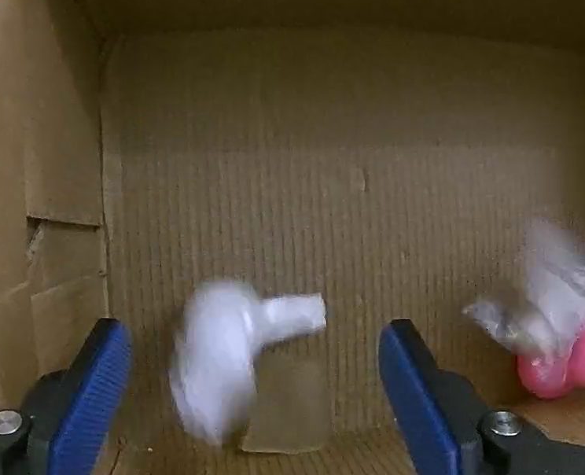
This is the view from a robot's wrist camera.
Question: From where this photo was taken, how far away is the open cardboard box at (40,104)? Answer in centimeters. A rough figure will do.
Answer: 11 cm

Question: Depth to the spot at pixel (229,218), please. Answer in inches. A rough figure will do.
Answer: 7 in

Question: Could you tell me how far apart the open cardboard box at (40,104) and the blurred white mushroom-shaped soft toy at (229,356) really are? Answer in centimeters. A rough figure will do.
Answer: 10 cm

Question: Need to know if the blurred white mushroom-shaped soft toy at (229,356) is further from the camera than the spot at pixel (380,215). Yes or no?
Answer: no

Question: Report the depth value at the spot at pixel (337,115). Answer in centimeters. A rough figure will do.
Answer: 20 cm

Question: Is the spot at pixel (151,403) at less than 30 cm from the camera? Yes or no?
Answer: yes

